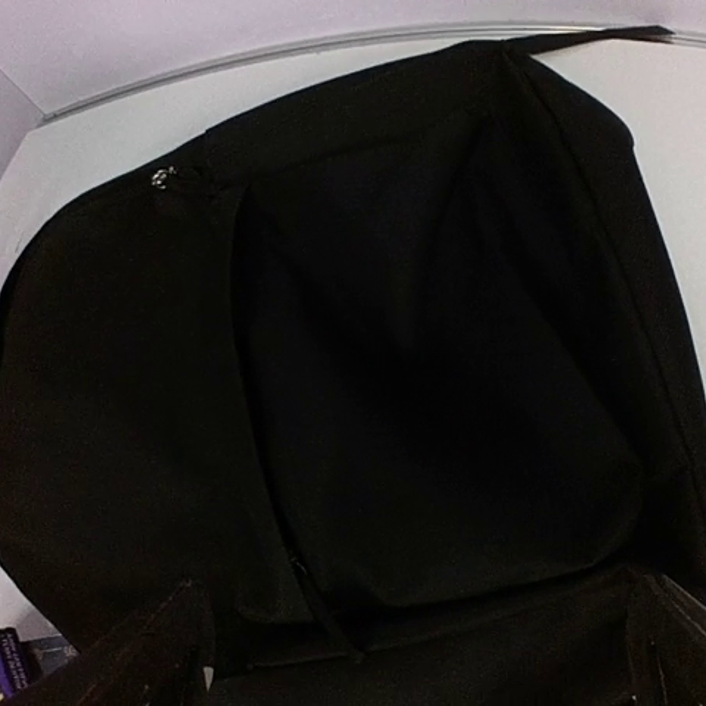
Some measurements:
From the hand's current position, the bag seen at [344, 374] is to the left.
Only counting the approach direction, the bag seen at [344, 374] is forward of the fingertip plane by 0.137 meters.
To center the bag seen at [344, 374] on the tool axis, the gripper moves 0.040 meters left and 0.021 meters down.
